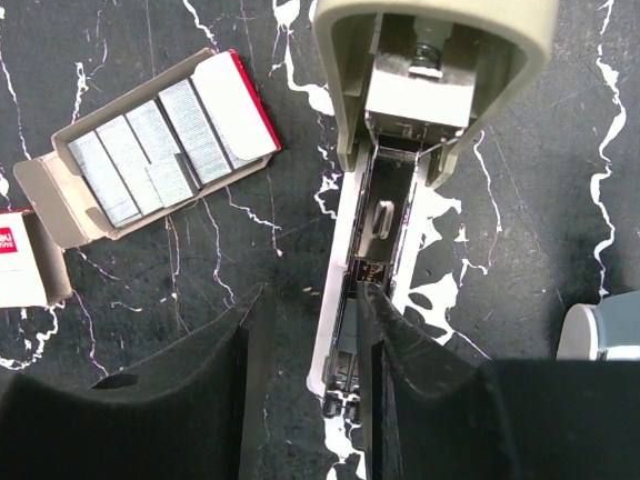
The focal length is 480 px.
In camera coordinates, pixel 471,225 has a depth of 0.17 meters.
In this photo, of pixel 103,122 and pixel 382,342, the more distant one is pixel 103,122.
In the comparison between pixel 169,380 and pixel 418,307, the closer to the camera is pixel 169,380.
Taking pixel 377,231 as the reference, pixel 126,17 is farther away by 0.03 meters.
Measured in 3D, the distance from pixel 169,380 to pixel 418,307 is 0.12 meters.
